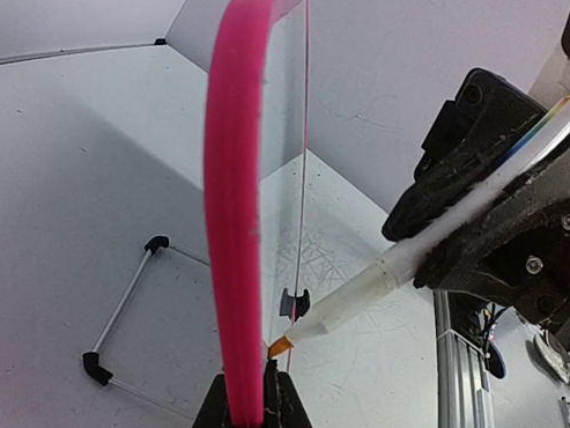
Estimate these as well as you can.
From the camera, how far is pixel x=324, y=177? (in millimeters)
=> Close to 728 mm.
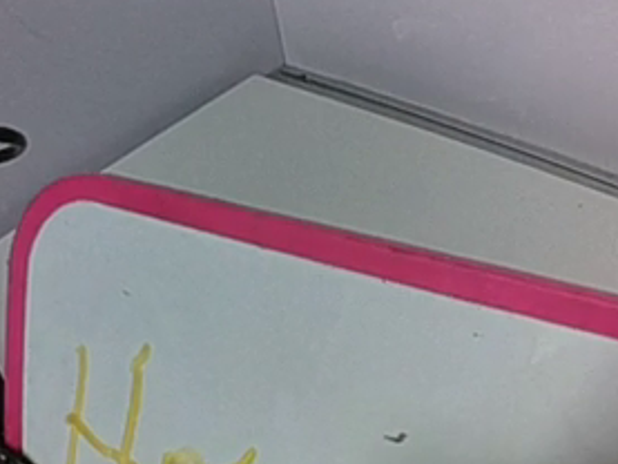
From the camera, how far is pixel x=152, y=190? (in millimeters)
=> Close to 143 mm.
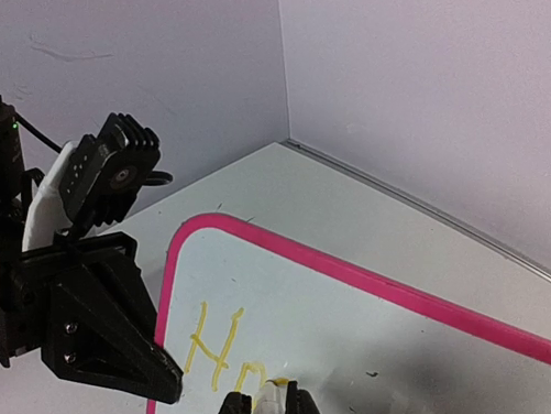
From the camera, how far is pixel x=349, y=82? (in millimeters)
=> Close to 595 mm.
